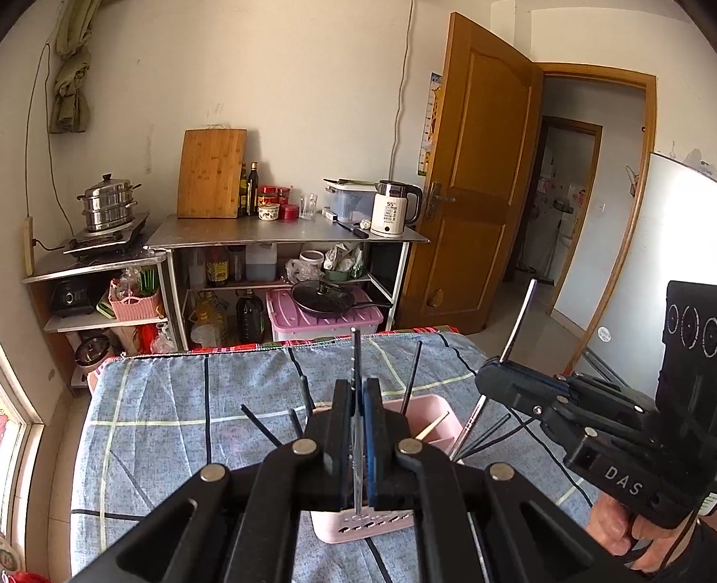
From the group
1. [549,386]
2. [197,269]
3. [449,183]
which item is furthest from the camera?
[449,183]

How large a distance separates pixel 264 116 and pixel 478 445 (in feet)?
4.973

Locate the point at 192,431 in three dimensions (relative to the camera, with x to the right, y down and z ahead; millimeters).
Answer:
(-236, 194, 336)

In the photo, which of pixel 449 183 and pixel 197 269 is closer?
pixel 197 269

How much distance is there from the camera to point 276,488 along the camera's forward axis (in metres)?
0.059

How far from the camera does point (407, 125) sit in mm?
1507

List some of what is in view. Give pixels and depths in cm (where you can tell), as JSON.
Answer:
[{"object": "steamer pot", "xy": [108, 204]}, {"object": "pink utensil holder", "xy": [424, 416], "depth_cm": 29.7}, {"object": "cutting board", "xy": [210, 173], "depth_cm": 118.8}, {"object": "blue checked tablecloth", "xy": [165, 414], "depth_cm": 34.8}, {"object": "kettle", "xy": [392, 209], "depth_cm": 121.6}, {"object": "thin dark metal utensil", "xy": [355, 356]}]

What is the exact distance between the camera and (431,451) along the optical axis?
7.3 cm

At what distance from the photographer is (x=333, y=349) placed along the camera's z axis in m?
0.556

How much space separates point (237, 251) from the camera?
1355 mm

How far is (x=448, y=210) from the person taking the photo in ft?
4.754

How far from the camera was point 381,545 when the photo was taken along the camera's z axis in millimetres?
241

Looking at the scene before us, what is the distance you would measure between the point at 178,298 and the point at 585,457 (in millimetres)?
1265

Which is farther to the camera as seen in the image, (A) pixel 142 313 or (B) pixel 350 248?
(B) pixel 350 248

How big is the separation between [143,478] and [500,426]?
1.767 ft

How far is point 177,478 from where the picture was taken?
0.262 metres

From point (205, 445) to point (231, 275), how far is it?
1202 mm

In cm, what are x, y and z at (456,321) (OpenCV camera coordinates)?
(65.1, 19.6, 188.8)
